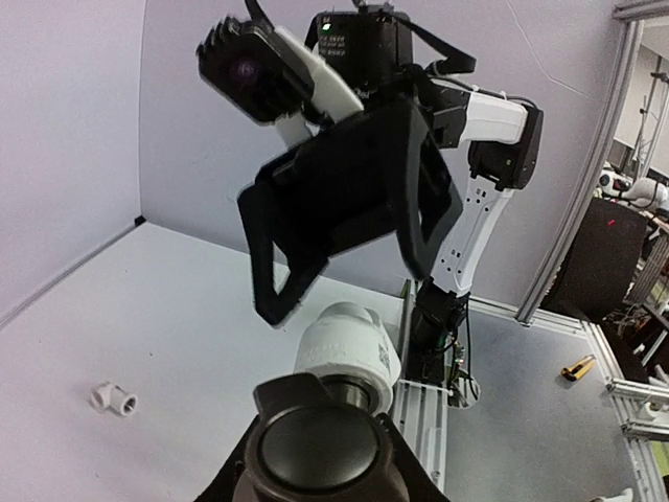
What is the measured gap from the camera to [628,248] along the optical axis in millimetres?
1081

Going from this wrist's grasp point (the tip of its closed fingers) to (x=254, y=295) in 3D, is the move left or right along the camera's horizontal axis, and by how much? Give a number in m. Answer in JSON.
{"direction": "left", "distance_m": 0.032}

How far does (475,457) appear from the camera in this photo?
0.446 meters

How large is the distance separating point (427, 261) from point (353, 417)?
77mm

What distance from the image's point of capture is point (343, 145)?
177 millimetres

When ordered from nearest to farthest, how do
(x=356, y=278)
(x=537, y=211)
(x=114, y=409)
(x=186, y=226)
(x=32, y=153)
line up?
(x=114, y=409) < (x=32, y=153) < (x=537, y=211) < (x=356, y=278) < (x=186, y=226)

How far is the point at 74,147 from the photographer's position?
2.064 feet

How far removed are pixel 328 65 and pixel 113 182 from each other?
775 millimetres

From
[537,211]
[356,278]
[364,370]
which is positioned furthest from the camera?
[356,278]

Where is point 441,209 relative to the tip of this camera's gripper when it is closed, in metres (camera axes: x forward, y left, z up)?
(0.076, -0.057, 0.069)

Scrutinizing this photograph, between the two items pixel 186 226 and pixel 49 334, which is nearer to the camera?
pixel 49 334

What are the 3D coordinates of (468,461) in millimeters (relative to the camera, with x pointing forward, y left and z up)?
(438, -216, -327)

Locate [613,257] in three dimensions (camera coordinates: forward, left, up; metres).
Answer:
(1.102, -1.149, -0.053)

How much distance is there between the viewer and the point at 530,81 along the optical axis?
1.797 feet

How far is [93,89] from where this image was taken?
24.63 inches

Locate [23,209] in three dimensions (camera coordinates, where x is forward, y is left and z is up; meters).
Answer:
(0.532, 0.604, 0.069)

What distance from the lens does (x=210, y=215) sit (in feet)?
2.831

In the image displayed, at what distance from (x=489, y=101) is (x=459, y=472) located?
49.5 cm

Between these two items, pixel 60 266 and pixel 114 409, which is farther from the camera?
pixel 60 266

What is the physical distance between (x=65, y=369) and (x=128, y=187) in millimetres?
542

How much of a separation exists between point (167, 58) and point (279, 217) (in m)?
0.768

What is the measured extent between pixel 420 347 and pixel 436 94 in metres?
0.484

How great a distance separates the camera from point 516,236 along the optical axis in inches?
27.52

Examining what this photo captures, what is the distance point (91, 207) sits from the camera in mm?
729

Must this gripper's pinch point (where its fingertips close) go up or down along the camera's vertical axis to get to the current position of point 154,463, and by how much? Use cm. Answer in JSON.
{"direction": "down", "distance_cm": 23.7}

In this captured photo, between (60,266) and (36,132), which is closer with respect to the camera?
(36,132)

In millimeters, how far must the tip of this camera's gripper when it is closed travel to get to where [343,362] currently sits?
24
